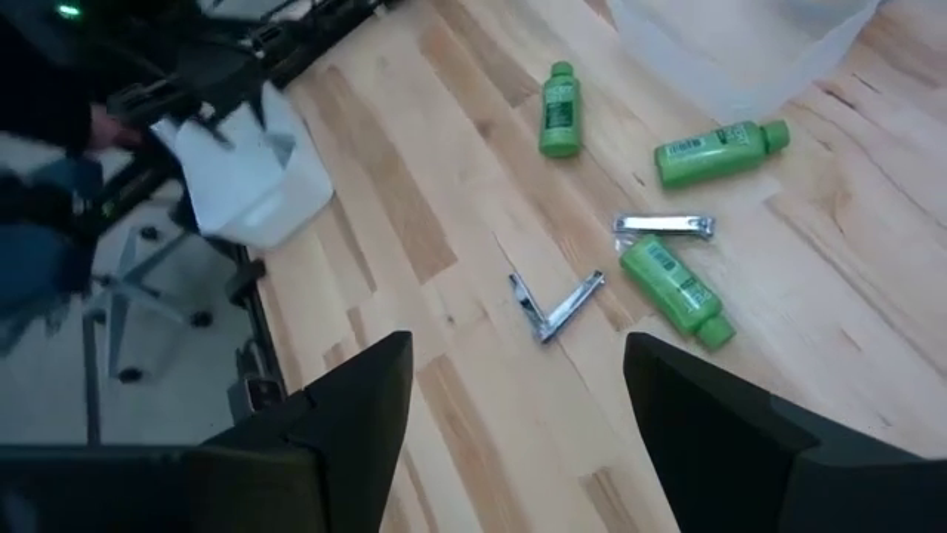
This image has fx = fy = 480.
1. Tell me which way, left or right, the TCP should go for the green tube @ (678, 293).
right
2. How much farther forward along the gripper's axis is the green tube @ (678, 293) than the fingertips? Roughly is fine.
24 cm
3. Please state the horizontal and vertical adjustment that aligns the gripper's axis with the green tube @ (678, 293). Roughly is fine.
right 14 cm, then down 9 cm
